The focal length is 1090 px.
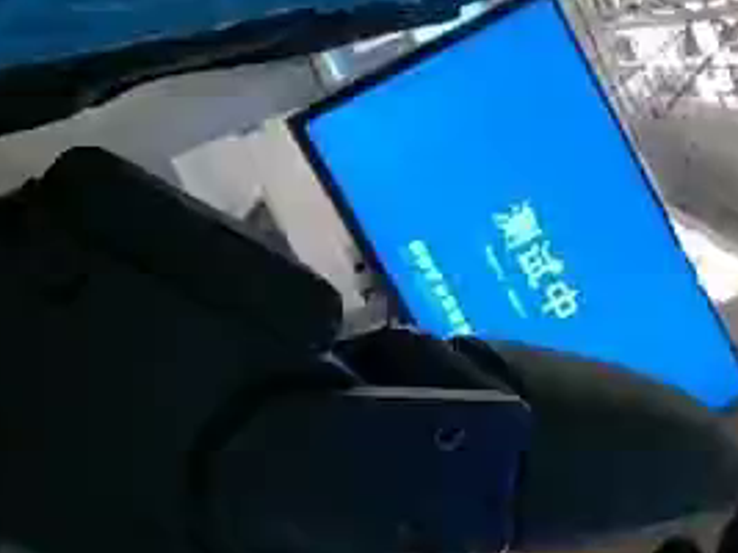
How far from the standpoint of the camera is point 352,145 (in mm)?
1252

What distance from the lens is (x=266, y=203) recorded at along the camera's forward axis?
4.386 feet

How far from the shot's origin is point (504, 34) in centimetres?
123.2

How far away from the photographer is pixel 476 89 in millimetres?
1240

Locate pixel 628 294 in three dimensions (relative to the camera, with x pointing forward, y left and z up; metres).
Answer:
(1.259, -0.307, -0.021)

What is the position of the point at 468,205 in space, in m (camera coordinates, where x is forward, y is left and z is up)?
(1.260, -0.117, 0.083)

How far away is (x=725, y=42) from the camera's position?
542.3cm

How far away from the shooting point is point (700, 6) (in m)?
5.355

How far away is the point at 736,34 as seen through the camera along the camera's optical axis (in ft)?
17.707

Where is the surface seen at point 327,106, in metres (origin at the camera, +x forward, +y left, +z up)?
(1.248, 0.045, 0.195)

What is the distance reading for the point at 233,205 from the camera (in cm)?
120.8

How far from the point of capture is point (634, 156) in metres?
1.251
